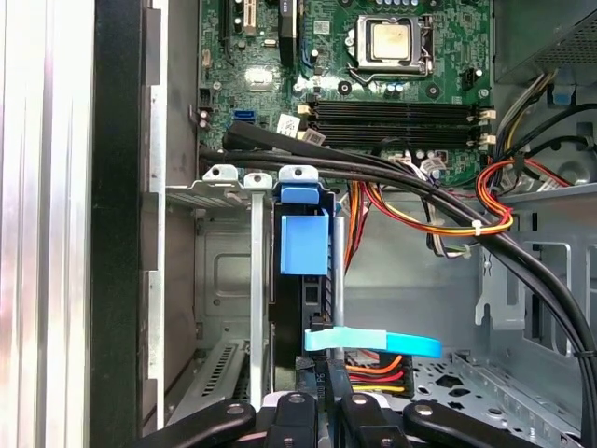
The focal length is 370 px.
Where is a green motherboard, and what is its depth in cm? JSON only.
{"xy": [243, 77], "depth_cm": 30.4}
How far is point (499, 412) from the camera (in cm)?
22.8
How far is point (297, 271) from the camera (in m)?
0.163
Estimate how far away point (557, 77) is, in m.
0.309
